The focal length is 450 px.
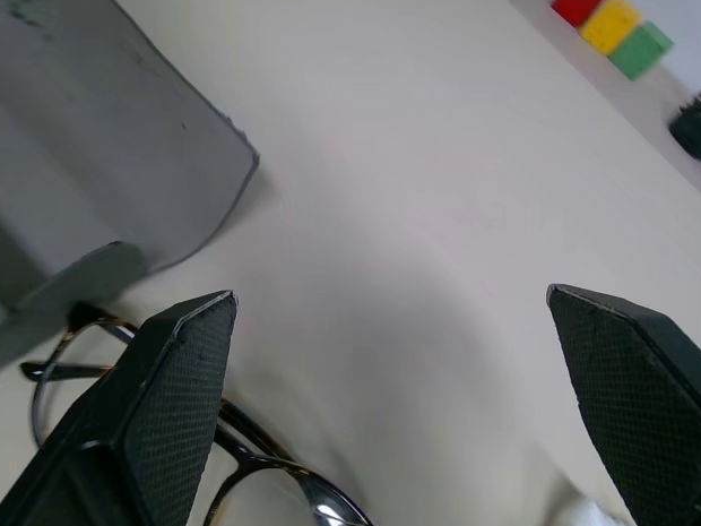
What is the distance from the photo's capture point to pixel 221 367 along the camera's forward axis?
3.64 inches

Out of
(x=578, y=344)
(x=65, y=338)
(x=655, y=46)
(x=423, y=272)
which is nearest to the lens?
(x=578, y=344)

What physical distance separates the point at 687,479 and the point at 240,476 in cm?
12.7

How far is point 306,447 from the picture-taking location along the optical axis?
161 millimetres

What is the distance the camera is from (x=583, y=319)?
0.284 feet

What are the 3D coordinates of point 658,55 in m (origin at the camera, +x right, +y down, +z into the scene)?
(0.336, -0.226, 0.484)

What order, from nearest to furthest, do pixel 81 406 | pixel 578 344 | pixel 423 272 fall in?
pixel 81 406, pixel 578 344, pixel 423 272

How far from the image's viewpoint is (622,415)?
0.242 ft

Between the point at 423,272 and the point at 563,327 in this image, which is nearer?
the point at 563,327

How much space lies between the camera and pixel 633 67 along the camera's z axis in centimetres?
49.7

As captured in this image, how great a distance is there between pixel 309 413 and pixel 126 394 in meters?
0.114

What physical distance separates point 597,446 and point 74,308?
16.0 centimetres

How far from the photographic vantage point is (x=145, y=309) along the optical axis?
6.47 inches

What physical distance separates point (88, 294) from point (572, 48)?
0.515m

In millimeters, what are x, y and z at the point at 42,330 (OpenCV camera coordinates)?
(-103, 23, 148)

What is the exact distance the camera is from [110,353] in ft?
0.501

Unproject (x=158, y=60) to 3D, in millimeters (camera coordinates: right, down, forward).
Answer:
(-95, -101, 220)

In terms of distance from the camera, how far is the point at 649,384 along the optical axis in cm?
6.7

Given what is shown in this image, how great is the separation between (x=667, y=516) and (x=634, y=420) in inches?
0.52

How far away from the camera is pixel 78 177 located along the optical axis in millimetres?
181

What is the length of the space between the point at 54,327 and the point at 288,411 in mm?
86

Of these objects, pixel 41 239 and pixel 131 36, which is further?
pixel 131 36

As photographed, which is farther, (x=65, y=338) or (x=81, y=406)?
(x=65, y=338)
